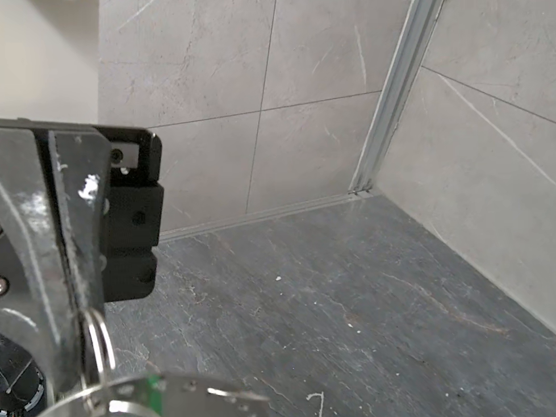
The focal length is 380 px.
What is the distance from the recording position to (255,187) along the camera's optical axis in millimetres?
858

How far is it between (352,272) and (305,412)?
277 millimetres

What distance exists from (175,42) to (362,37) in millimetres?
354

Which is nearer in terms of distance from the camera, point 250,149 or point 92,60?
point 92,60

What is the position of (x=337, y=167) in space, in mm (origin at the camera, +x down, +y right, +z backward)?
(-80, 117, -954)

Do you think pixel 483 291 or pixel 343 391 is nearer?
pixel 343 391

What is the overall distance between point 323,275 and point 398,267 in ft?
0.444

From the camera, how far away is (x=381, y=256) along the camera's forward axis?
2.500 feet

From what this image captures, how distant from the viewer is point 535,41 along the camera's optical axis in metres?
0.708

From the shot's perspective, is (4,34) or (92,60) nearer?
(4,34)

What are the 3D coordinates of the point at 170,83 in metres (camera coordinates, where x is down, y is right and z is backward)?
(-0.196, -0.184, -0.644)

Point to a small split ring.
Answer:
[100, 335]

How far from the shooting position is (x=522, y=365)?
62.3 centimetres

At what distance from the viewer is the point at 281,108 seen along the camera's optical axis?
31.07 inches

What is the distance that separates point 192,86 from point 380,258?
43.5cm

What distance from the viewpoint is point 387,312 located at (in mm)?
655

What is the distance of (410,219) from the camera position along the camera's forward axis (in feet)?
2.854

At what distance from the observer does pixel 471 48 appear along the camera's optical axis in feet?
2.579
